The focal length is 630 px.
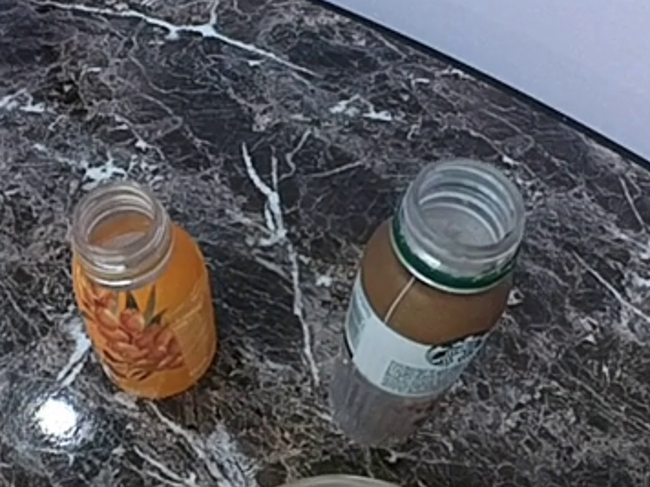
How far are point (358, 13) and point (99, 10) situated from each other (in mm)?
227

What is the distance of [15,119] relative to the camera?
1.333ft

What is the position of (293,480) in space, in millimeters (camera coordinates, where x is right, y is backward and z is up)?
(-16, -289, -115)

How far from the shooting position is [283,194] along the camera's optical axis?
0.388 metres

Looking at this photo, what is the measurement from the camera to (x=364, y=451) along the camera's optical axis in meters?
0.301

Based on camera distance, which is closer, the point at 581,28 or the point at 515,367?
the point at 515,367

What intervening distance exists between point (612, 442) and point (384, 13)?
1.269 feet

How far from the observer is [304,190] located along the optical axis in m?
0.390

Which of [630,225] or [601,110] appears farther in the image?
[601,110]

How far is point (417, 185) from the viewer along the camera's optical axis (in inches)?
7.24

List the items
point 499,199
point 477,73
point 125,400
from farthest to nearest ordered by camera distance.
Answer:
point 477,73 > point 125,400 > point 499,199

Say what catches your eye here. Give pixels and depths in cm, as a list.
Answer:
- short orange bottle (143,294): 23.8 cm
- brownish bottle (426,300): 18.6 cm

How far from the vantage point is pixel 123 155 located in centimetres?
39.4

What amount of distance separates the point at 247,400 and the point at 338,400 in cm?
5.2

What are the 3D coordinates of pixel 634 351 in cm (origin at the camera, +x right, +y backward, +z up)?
(18.8, -34.5, -6.6)

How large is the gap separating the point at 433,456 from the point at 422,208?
17.1 cm

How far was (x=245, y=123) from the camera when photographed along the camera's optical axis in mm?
419

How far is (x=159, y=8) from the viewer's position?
488mm
